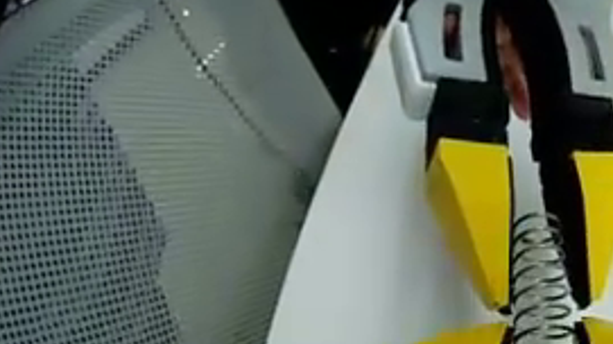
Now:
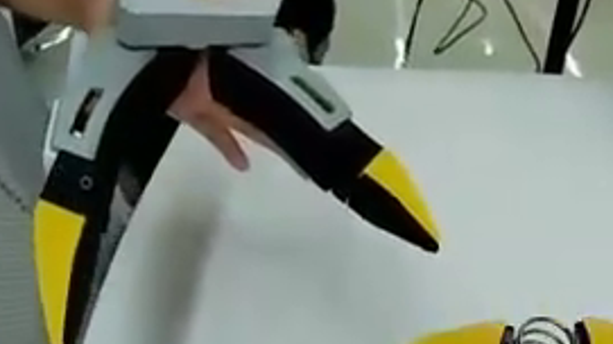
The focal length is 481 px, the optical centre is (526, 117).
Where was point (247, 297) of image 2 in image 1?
hidden
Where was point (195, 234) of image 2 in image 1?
hidden
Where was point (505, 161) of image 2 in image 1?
out of view
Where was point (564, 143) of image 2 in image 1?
out of view
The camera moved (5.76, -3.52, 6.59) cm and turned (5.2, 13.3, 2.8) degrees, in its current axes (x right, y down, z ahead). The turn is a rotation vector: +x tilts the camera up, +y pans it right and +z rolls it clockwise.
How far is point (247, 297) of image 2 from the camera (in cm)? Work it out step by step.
In image 1: hidden, so can't triangulate
Depth ~ 21.7 cm
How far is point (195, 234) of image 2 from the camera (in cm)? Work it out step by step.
In image 1: hidden, so can't triangulate
Depth ~ 24.3 cm
